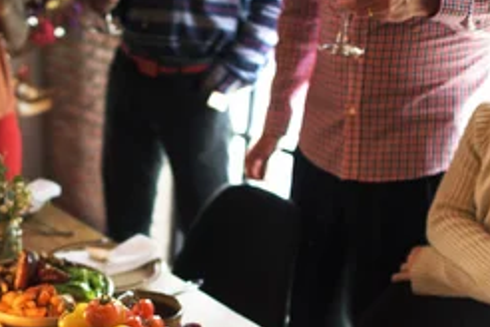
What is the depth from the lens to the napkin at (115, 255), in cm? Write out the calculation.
Edges: (65, 259), (155, 240)
Actual size parallel to the image plane ≈ 21.4 cm
Size in pixels = √((155 − 65)² + (259 − 240)²) = 92 px
Focal length ≈ 750 px
Distance from the camera = focal length × actual size ÷ size in pixels = 750 × 21.4 ÷ 92 = 174.5 cm
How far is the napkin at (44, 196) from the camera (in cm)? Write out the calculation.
Edges: (36, 178), (36, 212)
Actual size parallel to the image plane ≈ 9.4 cm
Size in pixels = 212 − 178 = 34 px
Distance from the camera = focal length × actual size ÷ size in pixels = 750 × 9.4 ÷ 34 = 207.4 cm
